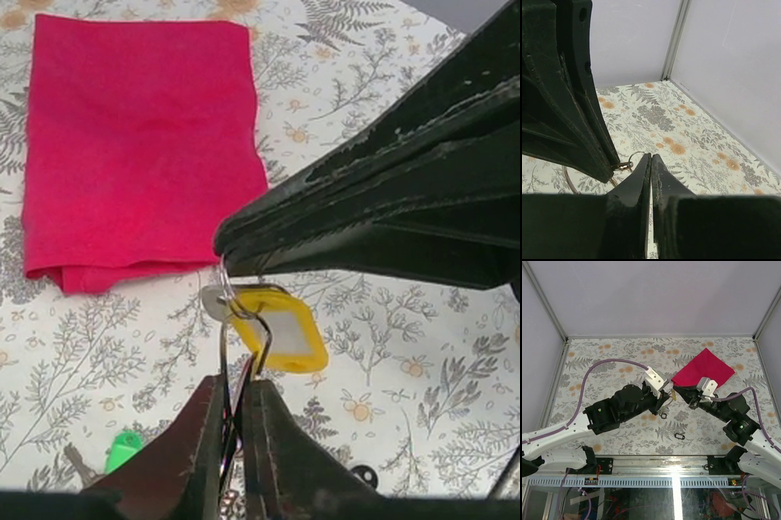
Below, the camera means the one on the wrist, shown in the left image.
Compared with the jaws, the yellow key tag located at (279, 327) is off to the right.
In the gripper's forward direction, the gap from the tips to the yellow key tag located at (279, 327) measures 12 mm.
